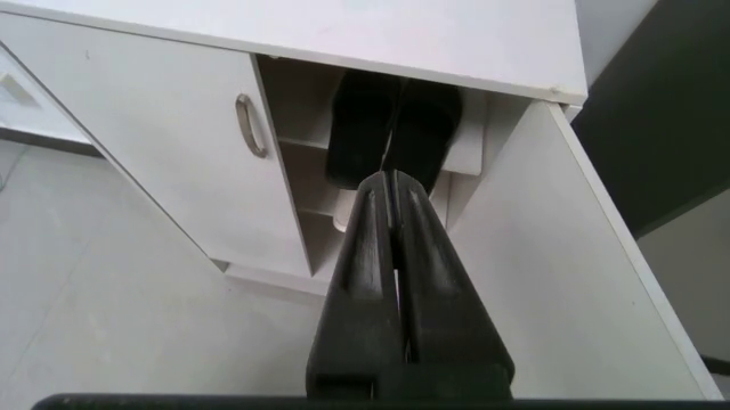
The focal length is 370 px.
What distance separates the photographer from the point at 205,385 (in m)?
0.83

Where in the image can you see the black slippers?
(365, 125)
